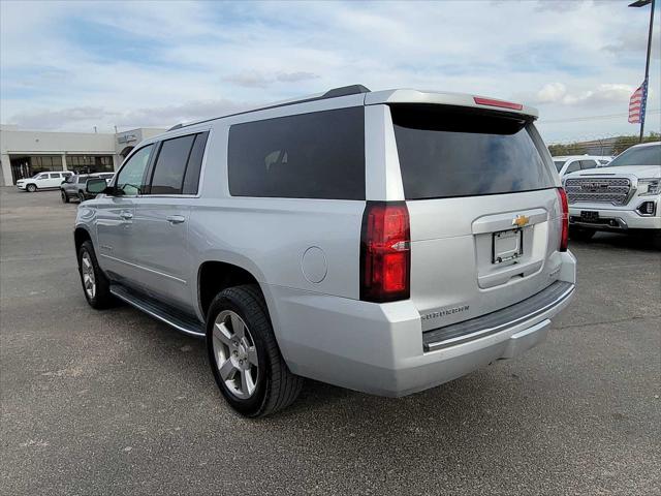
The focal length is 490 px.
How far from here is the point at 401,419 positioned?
10.2 ft

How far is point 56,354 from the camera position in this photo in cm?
426

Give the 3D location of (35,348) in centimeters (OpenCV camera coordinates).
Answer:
(-265, 91, 441)

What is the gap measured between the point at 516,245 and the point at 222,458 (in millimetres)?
2050

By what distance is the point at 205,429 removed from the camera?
119 inches

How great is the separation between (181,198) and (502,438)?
2.67m

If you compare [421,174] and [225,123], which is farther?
[225,123]

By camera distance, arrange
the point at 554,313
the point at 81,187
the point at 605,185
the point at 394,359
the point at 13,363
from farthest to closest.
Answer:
the point at 81,187 > the point at 605,185 > the point at 13,363 > the point at 554,313 > the point at 394,359

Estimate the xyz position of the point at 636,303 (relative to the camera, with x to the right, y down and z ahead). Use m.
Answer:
(3.39, 0.61, 5.43)

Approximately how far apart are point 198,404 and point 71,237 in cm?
1047

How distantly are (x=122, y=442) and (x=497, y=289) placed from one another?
2.34m

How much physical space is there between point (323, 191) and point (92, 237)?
3.76 m

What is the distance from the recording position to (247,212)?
2.95m

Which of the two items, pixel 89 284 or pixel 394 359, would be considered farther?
pixel 89 284

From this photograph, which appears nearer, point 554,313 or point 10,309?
point 554,313

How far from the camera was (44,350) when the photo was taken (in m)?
4.36

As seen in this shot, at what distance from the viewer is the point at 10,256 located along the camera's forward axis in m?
9.41

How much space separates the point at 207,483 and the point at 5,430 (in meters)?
1.48

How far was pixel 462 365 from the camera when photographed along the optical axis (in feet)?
8.04

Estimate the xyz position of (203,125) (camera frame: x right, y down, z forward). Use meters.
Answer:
(-0.94, -0.91, 3.64)

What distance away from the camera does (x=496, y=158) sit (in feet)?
9.47

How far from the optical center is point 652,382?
139 inches

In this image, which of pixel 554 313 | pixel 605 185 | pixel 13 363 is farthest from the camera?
pixel 605 185
